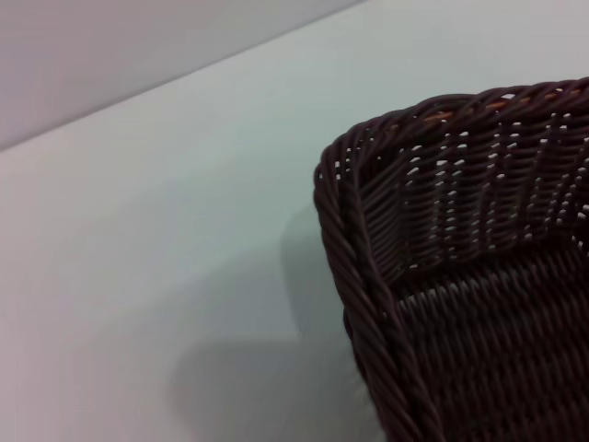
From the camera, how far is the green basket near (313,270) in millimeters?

can't see any green basket

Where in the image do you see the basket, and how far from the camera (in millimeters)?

(441,275), 359 mm

